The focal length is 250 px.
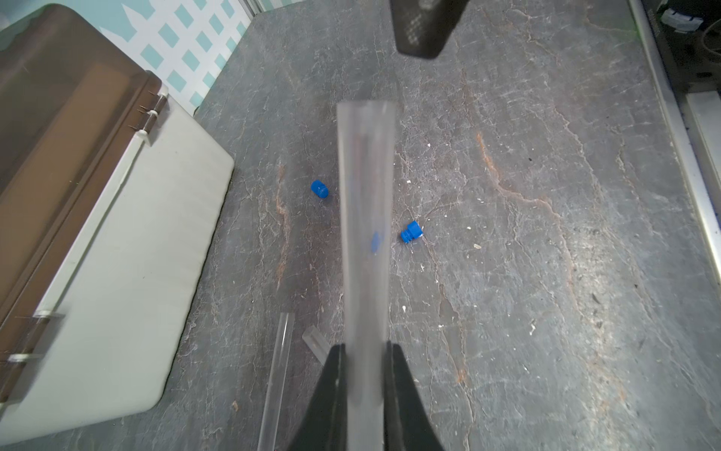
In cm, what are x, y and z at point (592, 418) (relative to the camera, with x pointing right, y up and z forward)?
(15.5, -12.7, 17.1)

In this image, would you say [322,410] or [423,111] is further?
[423,111]

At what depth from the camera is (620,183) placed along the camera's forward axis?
0.228m

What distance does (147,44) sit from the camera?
478 millimetres

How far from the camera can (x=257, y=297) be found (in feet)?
0.950

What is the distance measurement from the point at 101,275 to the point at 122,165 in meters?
0.095

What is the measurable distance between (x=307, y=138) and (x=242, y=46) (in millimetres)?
404

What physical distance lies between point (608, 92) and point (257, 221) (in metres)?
0.431

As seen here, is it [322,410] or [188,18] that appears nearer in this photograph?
[322,410]

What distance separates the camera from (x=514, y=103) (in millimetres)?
299

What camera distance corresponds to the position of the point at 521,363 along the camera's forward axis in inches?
7.66

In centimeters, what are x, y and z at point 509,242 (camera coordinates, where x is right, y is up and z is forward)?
(13.4, -2.1, 23.5)

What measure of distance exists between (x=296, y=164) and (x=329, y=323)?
8.53 inches

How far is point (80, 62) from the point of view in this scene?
0.231 metres

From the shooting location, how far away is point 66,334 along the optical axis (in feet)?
0.642

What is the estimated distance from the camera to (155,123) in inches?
10.82
